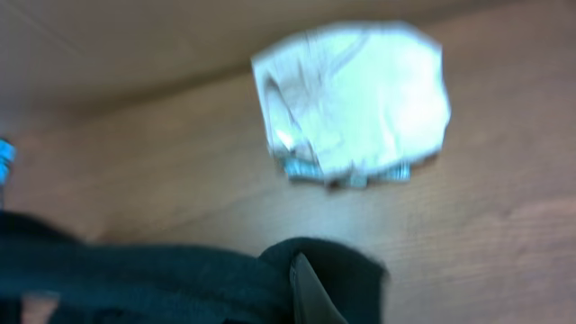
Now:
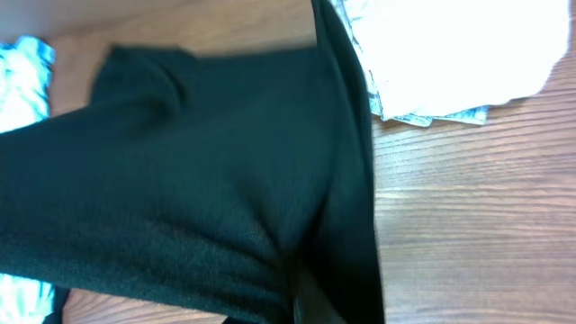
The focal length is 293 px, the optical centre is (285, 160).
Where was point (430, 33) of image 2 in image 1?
[352, 113]
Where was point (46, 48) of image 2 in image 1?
[7, 146]
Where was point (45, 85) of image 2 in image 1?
[0, 182]
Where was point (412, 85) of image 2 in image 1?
[345, 153]
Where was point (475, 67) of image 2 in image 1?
[390, 136]
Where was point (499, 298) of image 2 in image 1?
out of view
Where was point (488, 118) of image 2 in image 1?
[411, 176]
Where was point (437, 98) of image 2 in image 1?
[366, 161]
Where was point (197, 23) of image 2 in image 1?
[160, 117]
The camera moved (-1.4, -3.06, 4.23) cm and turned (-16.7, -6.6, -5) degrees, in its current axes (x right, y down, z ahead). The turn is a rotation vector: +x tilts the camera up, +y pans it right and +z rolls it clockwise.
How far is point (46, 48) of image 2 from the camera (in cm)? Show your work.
In image 1: (7, 146)
Lens distortion: small
Without the rotation = (7, 146) rotated by (16.7, 6.6, 5) degrees = (55, 40)
Disparity in x = 55 - 46 = 9 px, too small to triangulate
Depth by eye ~ 62.8 cm
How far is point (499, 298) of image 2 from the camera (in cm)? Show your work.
In image 1: out of view, so can't triangulate
Depth by eye ~ 37.5 cm
